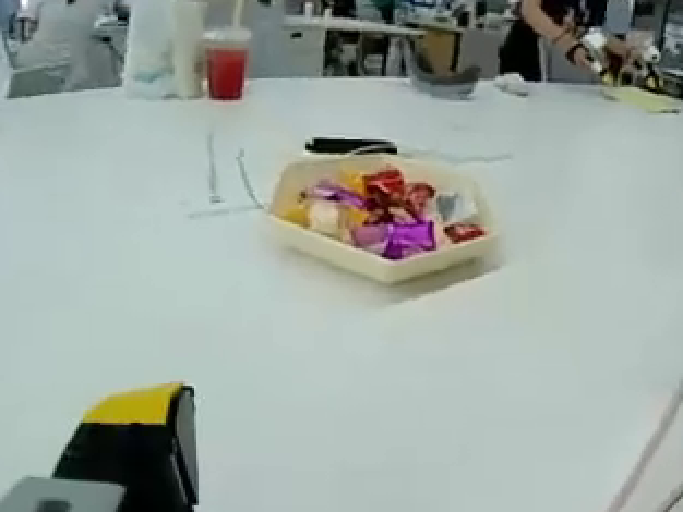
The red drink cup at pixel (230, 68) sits 77.1 cm from the camera.
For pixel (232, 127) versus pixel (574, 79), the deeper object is pixel (574, 79).
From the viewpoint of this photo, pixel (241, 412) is 24.1 cm away.
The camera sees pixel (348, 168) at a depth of 48.1 cm.
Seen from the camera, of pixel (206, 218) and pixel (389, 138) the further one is pixel (389, 138).
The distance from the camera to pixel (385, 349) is 29.0 cm.
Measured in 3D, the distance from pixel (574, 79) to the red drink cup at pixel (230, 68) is 129.1 cm.
